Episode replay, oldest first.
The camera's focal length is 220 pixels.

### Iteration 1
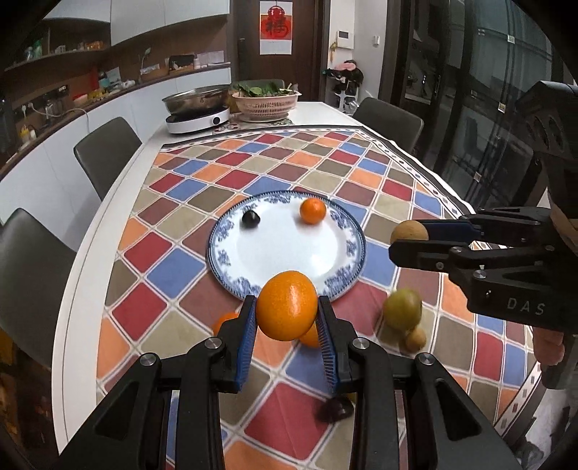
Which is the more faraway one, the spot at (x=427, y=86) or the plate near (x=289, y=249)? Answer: spot at (x=427, y=86)

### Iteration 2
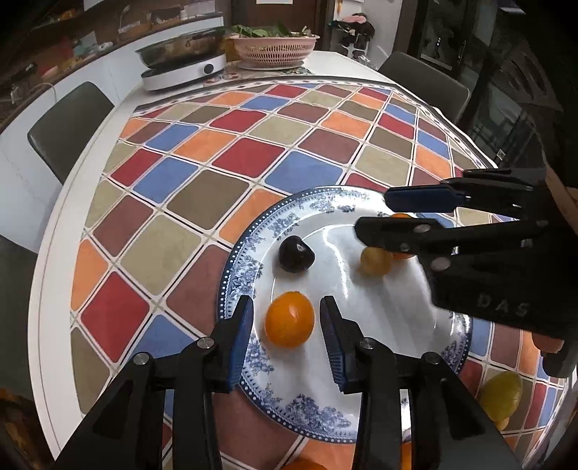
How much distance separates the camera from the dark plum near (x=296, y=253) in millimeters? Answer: 160
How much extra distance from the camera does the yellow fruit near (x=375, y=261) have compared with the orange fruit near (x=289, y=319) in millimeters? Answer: 36

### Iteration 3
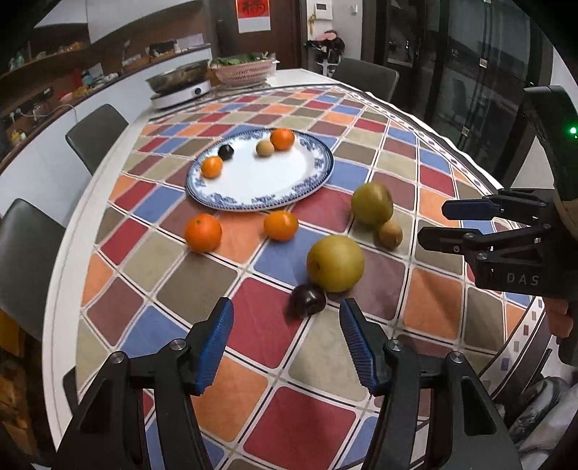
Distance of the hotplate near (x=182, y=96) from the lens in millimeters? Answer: 585
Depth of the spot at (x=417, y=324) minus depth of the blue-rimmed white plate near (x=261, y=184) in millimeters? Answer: -118

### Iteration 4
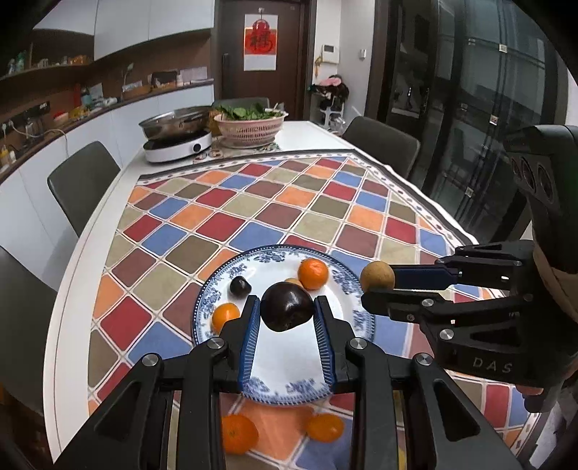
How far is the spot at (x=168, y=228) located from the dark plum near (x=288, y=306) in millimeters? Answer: 346
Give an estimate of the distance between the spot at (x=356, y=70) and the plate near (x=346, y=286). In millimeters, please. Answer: 2098

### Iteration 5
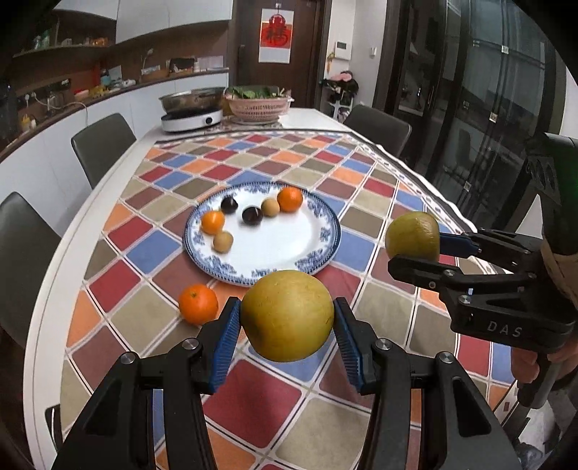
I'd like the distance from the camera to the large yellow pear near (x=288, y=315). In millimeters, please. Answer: 88
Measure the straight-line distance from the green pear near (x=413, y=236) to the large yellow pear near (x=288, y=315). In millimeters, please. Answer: 107
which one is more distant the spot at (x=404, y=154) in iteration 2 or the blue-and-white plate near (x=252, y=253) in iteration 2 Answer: spot at (x=404, y=154) in iteration 2
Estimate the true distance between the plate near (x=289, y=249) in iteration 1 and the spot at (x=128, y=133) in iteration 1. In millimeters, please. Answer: 925

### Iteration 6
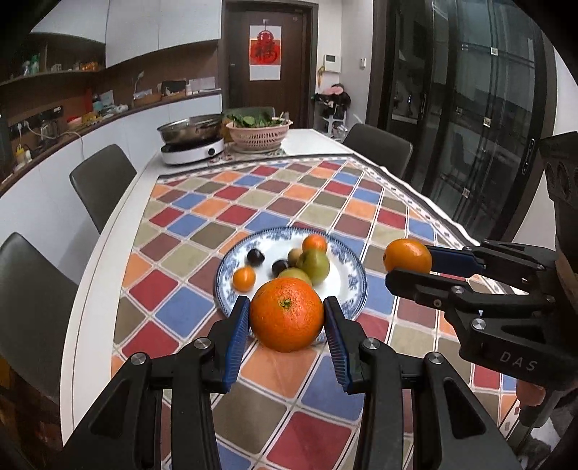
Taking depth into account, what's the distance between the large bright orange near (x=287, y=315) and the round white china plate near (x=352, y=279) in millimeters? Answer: 232
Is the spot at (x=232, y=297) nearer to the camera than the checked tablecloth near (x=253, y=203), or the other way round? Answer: spot at (x=232, y=297)
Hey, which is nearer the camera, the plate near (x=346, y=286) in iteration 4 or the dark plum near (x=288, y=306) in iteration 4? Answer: dark plum
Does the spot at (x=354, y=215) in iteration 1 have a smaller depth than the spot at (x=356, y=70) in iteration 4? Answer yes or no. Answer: Yes.
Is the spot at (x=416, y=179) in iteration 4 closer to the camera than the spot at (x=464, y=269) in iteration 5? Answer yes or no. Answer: No.
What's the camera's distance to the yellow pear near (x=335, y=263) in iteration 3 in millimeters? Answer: 165
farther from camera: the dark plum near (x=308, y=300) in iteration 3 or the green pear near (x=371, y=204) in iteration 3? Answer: green pear
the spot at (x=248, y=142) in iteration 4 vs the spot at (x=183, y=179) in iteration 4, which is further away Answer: spot at (x=248, y=142) in iteration 4
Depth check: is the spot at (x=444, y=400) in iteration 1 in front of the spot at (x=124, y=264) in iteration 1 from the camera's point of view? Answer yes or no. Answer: Yes.
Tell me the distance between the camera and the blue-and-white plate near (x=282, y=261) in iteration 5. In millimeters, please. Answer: 270
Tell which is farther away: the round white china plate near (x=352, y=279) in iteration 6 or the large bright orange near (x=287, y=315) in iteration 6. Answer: round white china plate
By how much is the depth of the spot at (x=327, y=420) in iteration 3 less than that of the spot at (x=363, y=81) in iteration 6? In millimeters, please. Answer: 1409
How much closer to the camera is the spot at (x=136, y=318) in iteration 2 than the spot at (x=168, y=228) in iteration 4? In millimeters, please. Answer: 223
